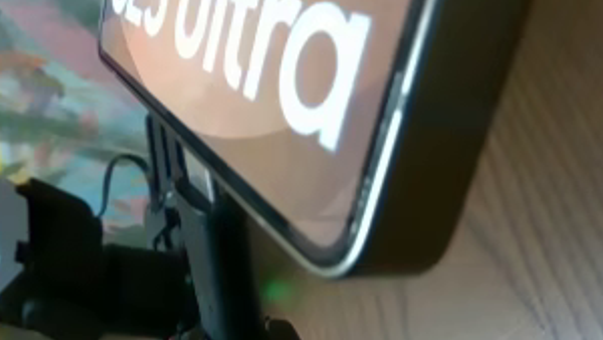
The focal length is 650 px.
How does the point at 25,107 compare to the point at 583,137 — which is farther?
the point at 25,107

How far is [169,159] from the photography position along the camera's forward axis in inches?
21.64

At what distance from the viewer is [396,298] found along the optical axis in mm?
353

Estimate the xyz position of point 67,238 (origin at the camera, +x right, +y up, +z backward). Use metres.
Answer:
(-0.145, -0.042, -0.391)

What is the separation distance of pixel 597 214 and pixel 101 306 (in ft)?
0.940

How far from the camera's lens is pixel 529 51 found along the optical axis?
321 millimetres

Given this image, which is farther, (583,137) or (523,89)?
(523,89)

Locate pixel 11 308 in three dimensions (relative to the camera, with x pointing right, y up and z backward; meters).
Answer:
(-0.172, -0.082, -0.371)

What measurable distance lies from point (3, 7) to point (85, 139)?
33.0 cm

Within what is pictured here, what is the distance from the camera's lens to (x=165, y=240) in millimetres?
499

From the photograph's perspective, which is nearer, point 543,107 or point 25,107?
point 543,107

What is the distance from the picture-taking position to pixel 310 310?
0.404m

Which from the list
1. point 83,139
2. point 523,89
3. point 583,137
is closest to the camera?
point 583,137

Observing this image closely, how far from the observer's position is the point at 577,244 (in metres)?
0.285

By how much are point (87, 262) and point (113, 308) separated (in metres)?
0.038

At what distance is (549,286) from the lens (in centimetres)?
29.0

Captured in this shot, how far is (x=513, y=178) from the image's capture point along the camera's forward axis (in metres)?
0.314

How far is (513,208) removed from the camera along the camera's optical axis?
0.311 meters

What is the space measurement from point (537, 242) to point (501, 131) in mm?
57

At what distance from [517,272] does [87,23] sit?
0.830m

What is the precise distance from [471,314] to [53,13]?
81.7 centimetres

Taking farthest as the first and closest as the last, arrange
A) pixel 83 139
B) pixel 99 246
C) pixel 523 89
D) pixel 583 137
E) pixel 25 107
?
pixel 83 139, pixel 25 107, pixel 99 246, pixel 523 89, pixel 583 137

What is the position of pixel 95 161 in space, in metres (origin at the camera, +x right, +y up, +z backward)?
(-0.402, 0.015, -1.235)
